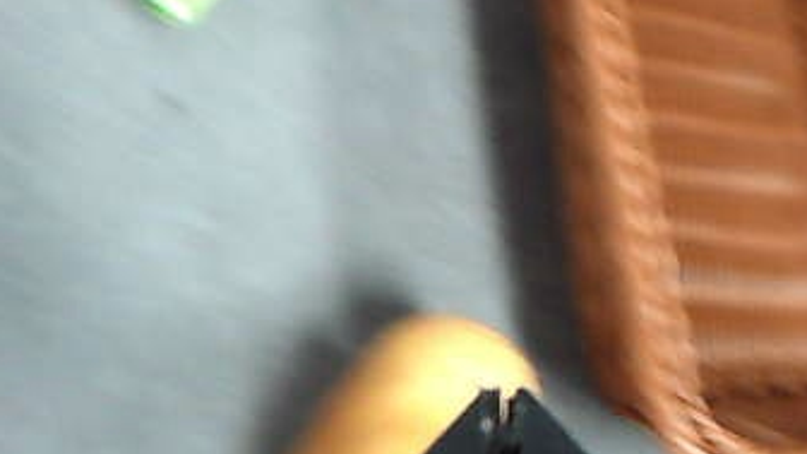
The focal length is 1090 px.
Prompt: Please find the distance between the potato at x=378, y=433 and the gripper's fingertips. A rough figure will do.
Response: It's 13 centimeters.

